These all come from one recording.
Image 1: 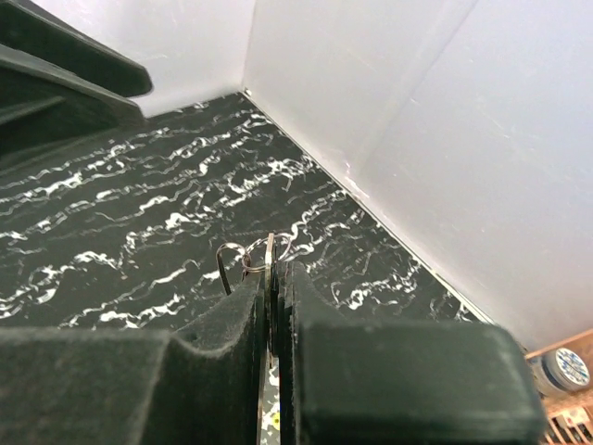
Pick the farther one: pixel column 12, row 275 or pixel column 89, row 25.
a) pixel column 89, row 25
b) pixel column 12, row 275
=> a
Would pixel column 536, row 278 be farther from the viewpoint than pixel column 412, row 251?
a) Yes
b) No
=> b
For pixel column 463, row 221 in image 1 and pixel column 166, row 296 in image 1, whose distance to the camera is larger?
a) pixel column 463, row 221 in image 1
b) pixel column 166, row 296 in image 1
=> a
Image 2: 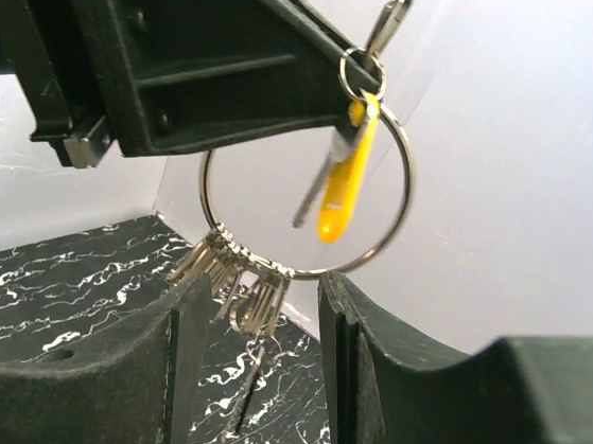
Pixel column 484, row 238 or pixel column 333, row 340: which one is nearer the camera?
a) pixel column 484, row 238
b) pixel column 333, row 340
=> b
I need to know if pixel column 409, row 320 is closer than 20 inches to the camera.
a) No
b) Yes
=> a
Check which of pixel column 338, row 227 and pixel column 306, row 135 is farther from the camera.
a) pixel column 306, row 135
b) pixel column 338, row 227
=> a
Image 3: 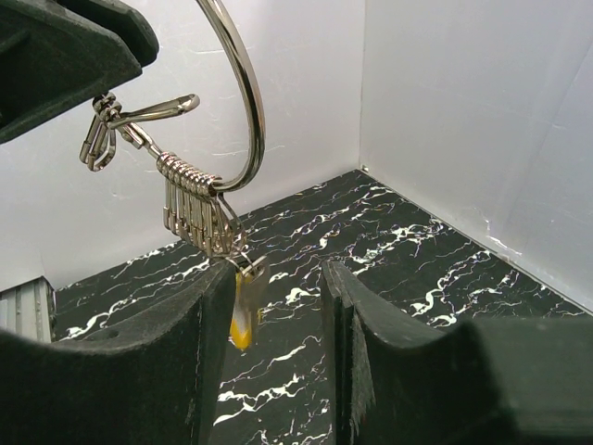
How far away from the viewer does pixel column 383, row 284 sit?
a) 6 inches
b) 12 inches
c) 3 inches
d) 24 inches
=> d
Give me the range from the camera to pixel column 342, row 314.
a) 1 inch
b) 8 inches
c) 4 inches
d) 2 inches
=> c
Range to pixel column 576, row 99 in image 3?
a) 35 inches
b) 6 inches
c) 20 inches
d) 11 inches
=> c
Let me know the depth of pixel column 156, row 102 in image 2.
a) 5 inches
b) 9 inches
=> a
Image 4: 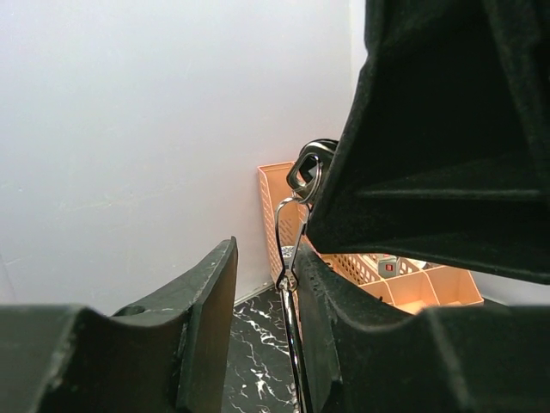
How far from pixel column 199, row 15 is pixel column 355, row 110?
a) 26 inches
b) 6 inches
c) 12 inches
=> a
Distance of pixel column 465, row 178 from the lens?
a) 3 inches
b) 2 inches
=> a
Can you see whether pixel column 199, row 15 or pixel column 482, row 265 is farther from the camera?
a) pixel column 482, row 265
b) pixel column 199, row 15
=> b
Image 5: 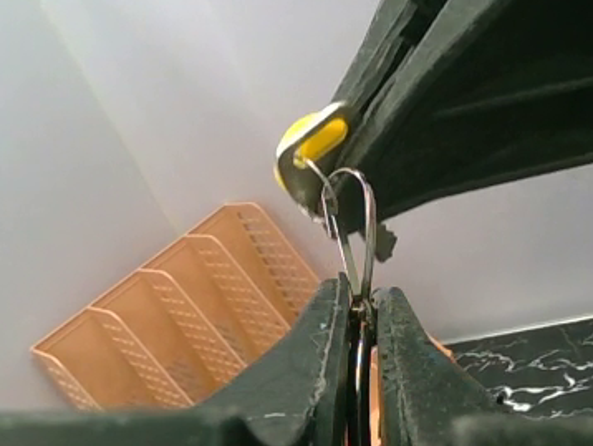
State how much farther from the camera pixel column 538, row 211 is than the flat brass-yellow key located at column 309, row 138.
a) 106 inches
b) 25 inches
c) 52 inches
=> b
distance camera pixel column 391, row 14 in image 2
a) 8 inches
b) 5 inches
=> b
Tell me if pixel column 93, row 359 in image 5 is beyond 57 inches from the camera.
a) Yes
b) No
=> b
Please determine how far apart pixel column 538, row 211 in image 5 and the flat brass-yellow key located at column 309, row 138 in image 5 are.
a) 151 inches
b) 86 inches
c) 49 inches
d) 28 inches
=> d
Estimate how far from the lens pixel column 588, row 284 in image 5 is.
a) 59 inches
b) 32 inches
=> b
